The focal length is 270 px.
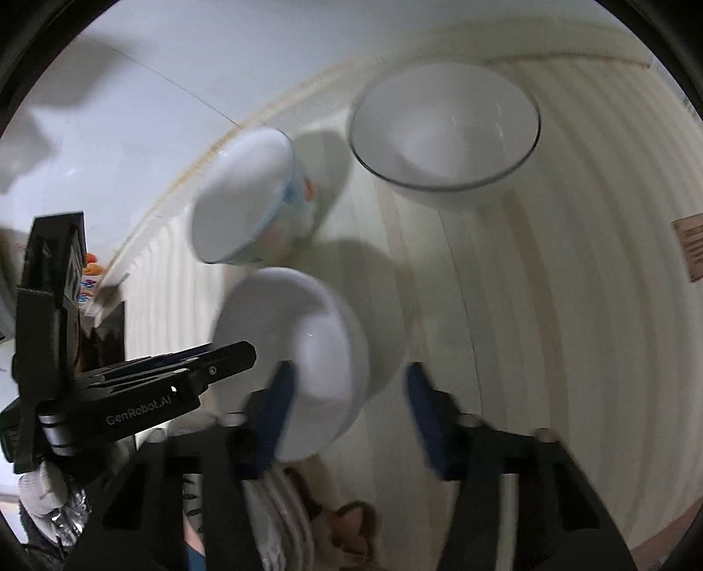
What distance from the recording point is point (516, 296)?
0.474 feet

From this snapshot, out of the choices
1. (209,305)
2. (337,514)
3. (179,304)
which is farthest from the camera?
(179,304)

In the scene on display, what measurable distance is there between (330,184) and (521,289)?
169mm

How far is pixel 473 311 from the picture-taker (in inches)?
6.14

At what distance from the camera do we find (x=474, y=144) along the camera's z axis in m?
0.165

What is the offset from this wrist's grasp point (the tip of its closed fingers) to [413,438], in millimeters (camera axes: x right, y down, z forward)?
(41, 58, 31)

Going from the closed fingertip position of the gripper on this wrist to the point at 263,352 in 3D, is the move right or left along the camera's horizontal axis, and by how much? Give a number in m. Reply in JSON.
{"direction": "left", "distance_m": 0.067}

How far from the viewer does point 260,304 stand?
0.593 feet

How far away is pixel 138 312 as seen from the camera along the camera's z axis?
1.262ft

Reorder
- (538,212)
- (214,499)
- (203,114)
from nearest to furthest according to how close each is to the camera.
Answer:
(214,499)
(538,212)
(203,114)

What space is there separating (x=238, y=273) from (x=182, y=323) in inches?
4.93

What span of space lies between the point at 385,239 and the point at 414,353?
8.1 centimetres

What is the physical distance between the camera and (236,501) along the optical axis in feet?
0.151

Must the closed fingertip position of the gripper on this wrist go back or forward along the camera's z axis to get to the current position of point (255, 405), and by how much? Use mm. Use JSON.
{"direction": "back", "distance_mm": 44}

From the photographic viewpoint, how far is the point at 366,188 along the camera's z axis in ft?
0.659

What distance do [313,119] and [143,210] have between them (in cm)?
28.8

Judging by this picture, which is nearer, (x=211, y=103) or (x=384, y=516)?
(x=384, y=516)

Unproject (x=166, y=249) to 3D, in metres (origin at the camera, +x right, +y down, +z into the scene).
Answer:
(-0.287, -0.074, 0.346)

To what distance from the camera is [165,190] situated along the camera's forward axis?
0.286m

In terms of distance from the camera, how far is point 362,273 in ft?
0.633

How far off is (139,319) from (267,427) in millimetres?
461

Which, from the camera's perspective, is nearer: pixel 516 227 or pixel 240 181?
pixel 516 227

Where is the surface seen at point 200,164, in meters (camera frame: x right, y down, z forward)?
(-0.181, -0.160, 0.262)

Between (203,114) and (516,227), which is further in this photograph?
(203,114)

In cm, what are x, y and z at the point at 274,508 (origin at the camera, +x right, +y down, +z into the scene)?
(-5.9, 16.4, 15.7)

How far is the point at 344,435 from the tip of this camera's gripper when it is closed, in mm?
85

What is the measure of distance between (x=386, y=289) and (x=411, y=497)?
0.504ft
